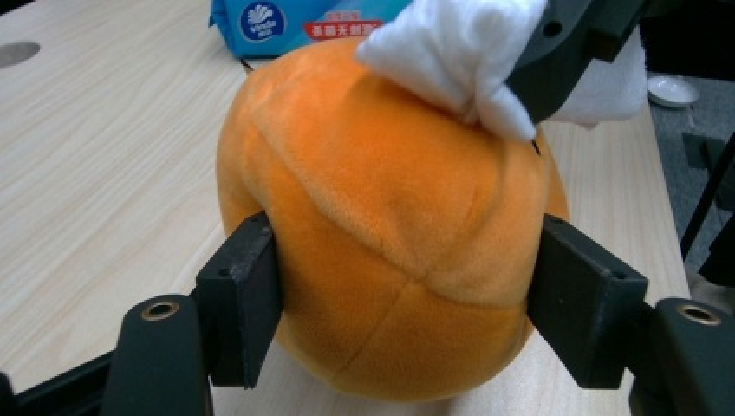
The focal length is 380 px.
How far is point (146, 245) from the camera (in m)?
0.193
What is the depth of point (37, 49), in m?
0.334
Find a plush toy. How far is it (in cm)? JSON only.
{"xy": [390, 200], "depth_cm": 6.9}
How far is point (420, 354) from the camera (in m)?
0.077
